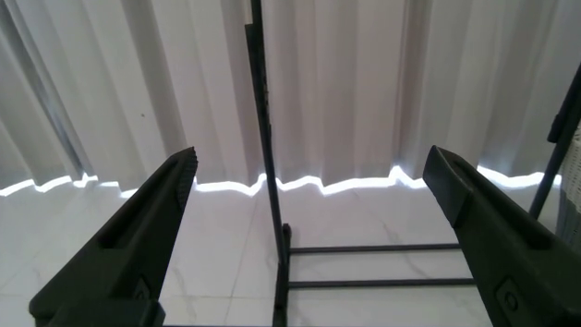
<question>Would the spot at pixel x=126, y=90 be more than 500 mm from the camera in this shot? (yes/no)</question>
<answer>yes</answer>
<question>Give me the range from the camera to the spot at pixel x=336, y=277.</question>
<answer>952 mm</answer>
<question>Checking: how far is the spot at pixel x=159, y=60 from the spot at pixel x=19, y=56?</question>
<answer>592 mm</answer>
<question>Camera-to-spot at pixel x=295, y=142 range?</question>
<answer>1344 mm</answer>
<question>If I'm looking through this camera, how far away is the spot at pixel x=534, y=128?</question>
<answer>1239 mm</answer>
